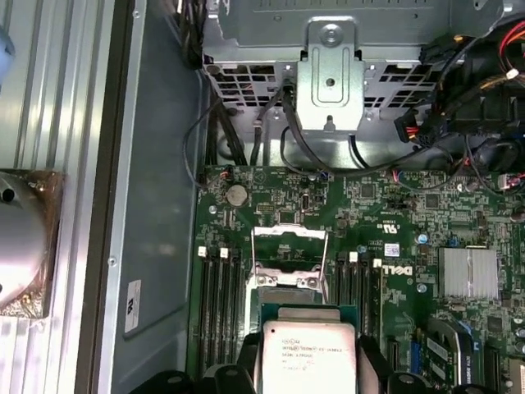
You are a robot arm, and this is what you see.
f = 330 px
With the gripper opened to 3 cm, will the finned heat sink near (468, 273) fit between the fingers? no
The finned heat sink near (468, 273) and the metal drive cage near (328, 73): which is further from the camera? the finned heat sink
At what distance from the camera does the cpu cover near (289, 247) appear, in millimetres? 305 mm
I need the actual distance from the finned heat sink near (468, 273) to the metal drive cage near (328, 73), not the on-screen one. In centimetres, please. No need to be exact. 21 cm
